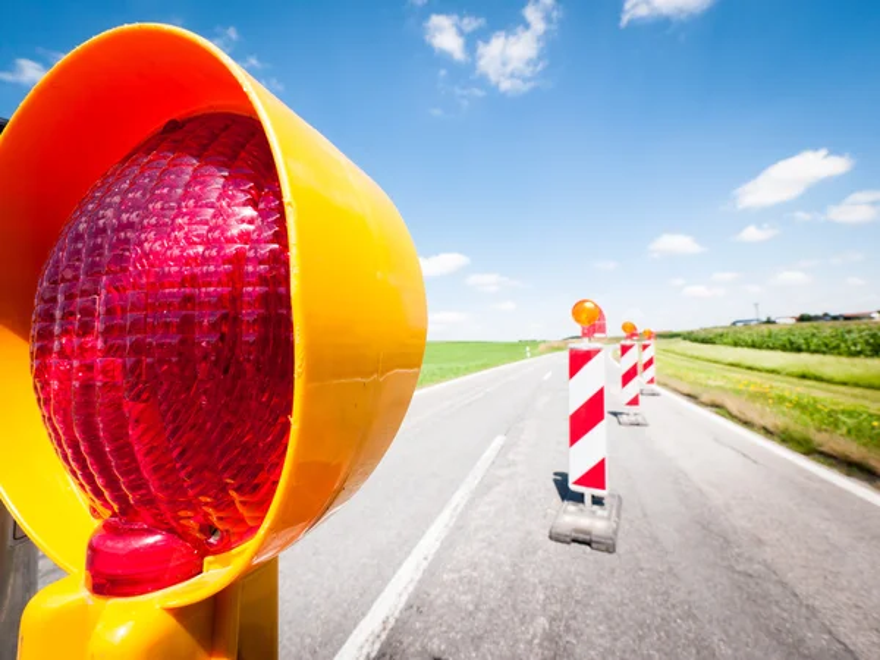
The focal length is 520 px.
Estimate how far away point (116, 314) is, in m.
0.943
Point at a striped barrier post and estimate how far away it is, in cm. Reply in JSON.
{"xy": [588, 446], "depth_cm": 344.4}
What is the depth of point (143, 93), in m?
1.042
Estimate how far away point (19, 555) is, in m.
1.208
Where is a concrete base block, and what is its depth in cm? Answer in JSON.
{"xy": [590, 522], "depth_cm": 331.6}
